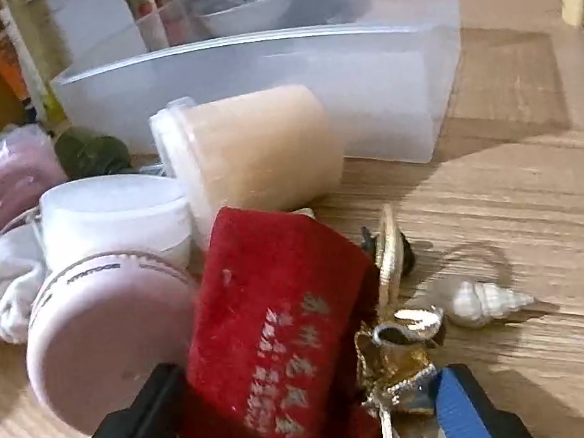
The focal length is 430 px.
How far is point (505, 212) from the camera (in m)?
0.168
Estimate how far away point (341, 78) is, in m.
0.179
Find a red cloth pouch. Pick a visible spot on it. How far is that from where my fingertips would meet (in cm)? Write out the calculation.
Where the fingertips would meet: pixel (313, 383), depth: about 12.9 cm
Red cloth pouch: pixel (279, 433), depth: about 9.9 cm
Forward = object depth - fingertip depth = 9.9 - 12.9 = -3.0 cm
Right of the fingertips: about -0.8 cm
Down from the fingertips: about 0.5 cm
Distance = sqrt(forward^2 + right^2 + down^2) = sqrt((-3.0)^2 + (-0.8)^2 + 0.5^2) = 3.1 cm
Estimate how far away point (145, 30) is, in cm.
30.4
